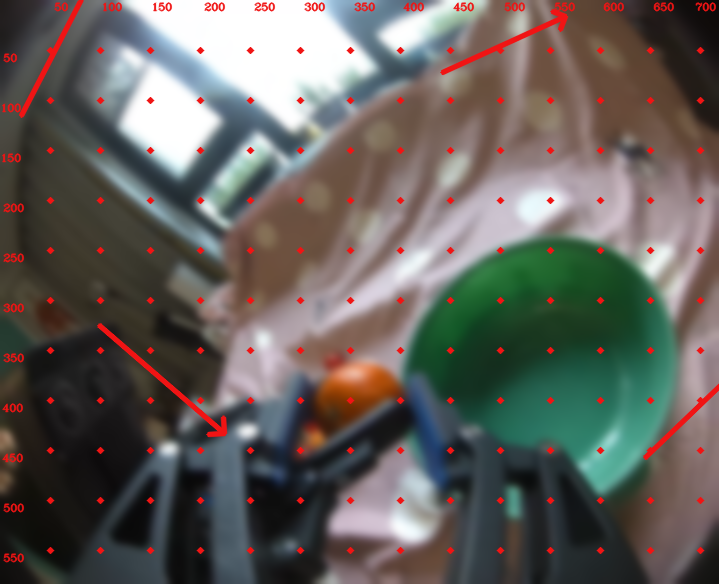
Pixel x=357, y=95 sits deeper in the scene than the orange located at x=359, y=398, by 0.859 m.
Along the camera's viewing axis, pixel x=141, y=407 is 1.687 m out.
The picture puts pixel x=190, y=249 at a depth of 1.145 m.
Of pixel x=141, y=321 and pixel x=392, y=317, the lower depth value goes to pixel x=392, y=317.
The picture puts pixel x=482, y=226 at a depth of 0.342 m.
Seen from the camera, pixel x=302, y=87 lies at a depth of 0.952 m.
